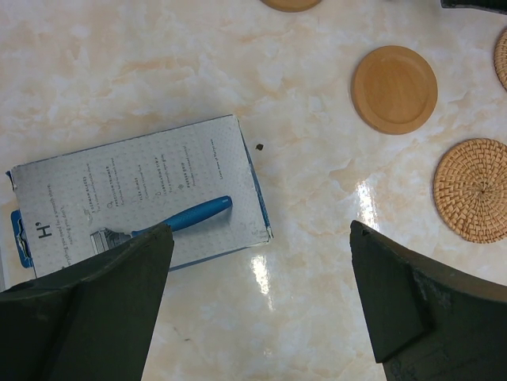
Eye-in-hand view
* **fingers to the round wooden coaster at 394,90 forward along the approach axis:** 20 centimeters.
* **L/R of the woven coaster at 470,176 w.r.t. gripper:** Right.
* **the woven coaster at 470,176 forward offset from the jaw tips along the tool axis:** 13 centimeters.
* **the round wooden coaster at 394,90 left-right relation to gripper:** Right.
